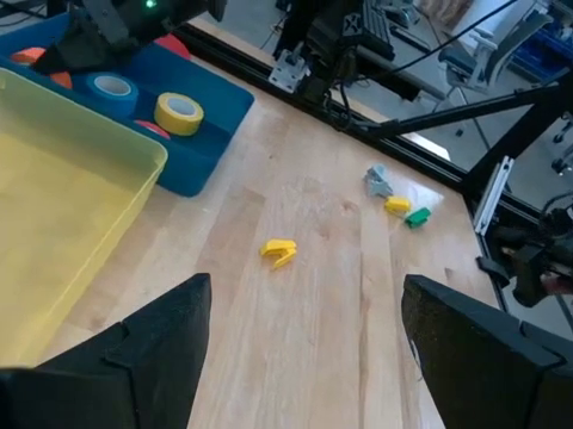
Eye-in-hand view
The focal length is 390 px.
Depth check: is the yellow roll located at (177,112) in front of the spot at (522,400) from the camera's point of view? No.
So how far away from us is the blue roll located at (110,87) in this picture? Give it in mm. 470 mm.
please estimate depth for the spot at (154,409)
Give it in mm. 67 mm.
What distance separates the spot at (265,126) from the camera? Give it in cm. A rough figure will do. 62 cm.
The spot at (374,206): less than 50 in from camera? Yes.
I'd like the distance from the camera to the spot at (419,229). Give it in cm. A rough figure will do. 61 cm.
